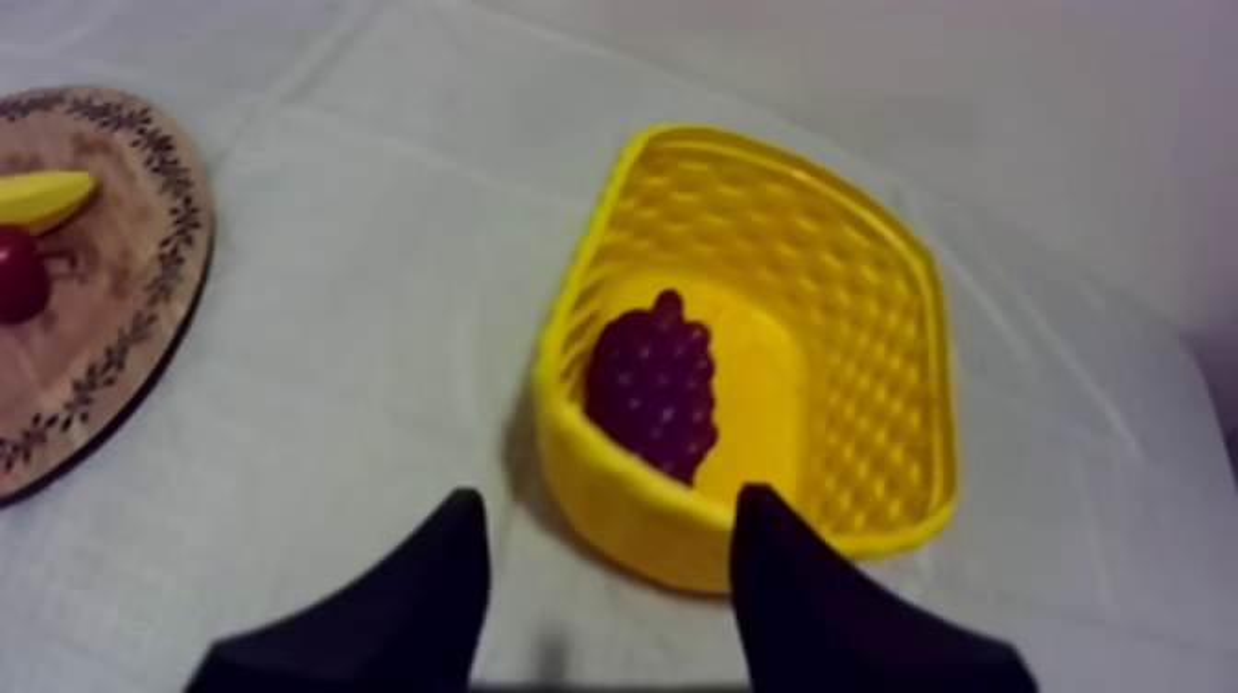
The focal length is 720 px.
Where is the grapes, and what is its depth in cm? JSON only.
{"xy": [654, 384], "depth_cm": 31.3}
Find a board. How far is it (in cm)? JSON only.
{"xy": [113, 314], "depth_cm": 28.9}
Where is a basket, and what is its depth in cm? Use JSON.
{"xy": [868, 369], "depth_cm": 37.0}
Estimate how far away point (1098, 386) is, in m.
0.520
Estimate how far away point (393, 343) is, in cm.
34.2
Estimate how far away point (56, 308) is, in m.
0.282
